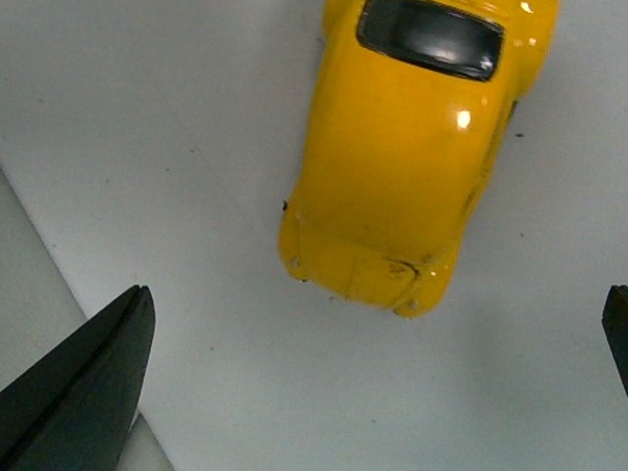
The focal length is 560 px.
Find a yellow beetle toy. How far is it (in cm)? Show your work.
Pixel: (417, 107)
Edges: (322, 61), (507, 121)
Size in pixels = sqrt((507 - 322)**2 + (121 - 61)**2) = 194 px
True size ~ 3.7 cm
Distance from the camera = focal length * true size / size in pixels = 560 * 3.7 / 194 = 10.7 cm
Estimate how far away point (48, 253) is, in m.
0.21
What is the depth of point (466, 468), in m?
0.21
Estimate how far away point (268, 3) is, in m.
0.14
